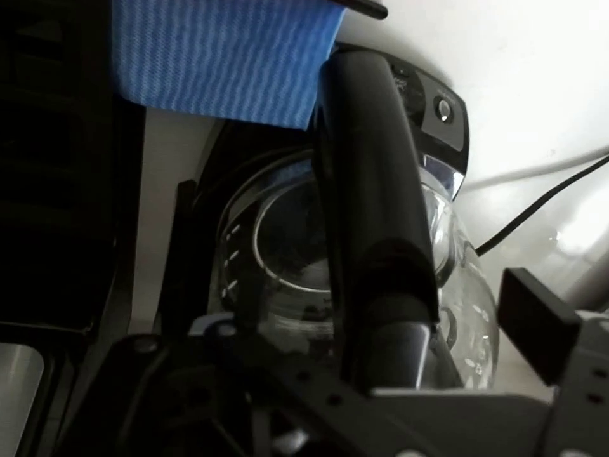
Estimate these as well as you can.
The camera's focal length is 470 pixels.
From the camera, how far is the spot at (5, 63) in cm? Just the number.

23.9

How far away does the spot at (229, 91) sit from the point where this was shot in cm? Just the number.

25.5

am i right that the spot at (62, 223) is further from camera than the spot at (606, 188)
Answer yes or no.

no

